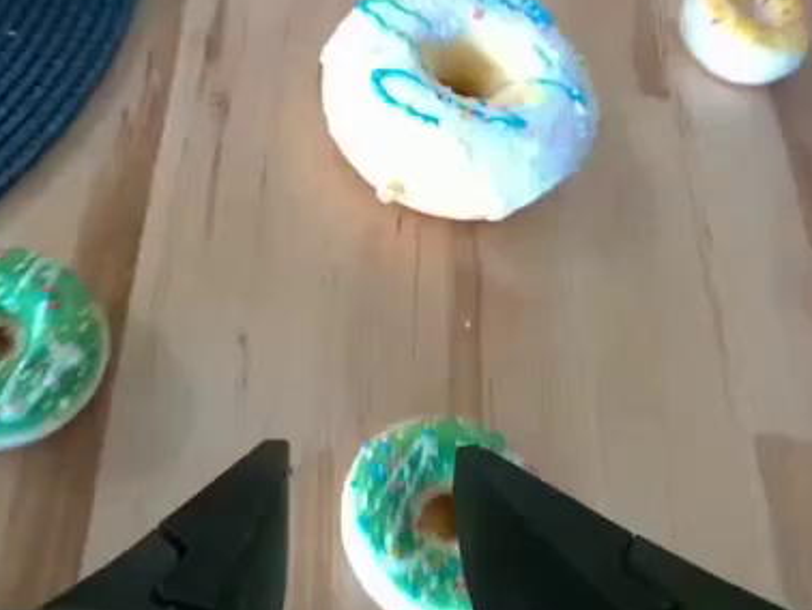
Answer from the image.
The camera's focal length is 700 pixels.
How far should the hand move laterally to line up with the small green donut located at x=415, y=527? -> Probably 1.1cm right.
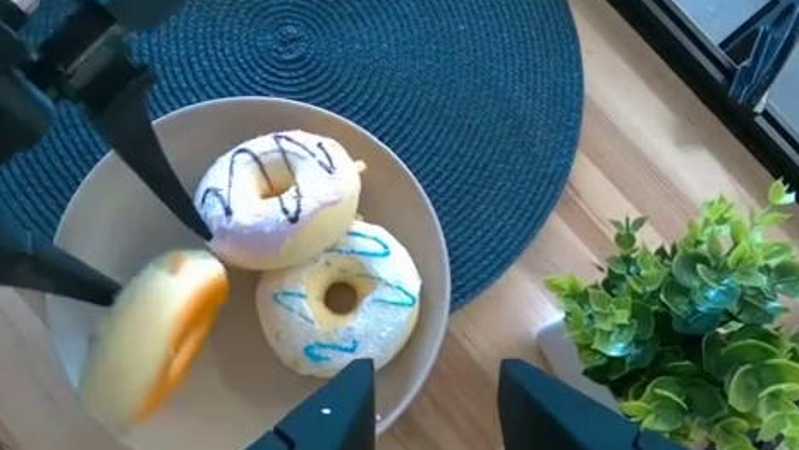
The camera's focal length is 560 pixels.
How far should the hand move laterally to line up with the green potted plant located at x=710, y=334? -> Probably 11.0cm right.
